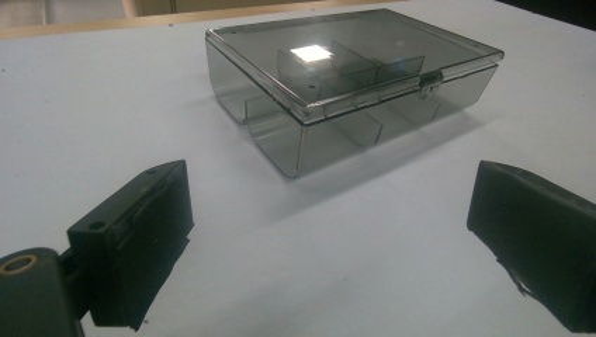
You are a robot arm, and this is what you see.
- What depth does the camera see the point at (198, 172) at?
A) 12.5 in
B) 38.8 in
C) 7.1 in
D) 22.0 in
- C)
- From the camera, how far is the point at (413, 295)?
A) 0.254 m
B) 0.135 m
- B)
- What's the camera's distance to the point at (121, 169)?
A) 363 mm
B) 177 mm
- B)
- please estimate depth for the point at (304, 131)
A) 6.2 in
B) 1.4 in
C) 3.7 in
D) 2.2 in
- A)
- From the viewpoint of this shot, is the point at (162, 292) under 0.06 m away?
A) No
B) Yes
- A)
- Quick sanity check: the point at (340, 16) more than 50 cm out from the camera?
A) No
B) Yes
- A)
